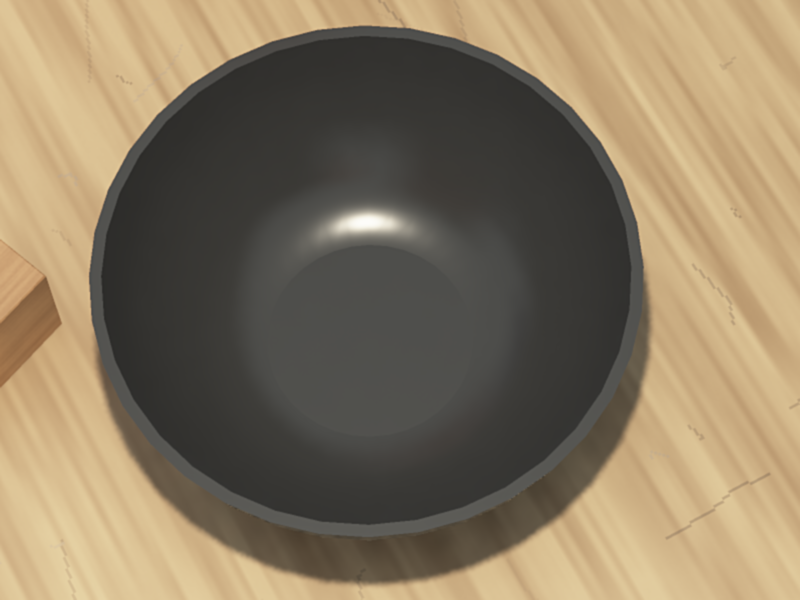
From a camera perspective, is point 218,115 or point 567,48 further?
point 567,48

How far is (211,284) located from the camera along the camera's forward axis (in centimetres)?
69.9

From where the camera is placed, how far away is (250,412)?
2.266 ft

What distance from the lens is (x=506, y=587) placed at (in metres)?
0.68

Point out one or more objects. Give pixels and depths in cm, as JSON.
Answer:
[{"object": "bowl", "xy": [366, 282], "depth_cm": 70.6}]

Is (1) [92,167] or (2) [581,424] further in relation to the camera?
(1) [92,167]

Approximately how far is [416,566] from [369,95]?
4.77 inches

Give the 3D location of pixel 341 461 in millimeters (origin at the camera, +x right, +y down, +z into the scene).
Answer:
(-15, 41, 686)

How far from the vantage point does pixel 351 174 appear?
710mm

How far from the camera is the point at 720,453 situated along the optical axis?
69.1cm

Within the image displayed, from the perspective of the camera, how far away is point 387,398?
0.69 metres

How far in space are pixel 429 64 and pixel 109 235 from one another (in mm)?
93

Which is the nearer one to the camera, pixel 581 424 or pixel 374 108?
pixel 581 424

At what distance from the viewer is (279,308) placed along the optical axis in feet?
2.31

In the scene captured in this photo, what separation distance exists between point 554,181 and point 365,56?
0.188 feet

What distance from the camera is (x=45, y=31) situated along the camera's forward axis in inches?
29.12

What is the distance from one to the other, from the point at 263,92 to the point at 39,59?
79 mm

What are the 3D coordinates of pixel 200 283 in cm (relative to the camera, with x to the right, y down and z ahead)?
(-5.1, -0.4, 69.7)
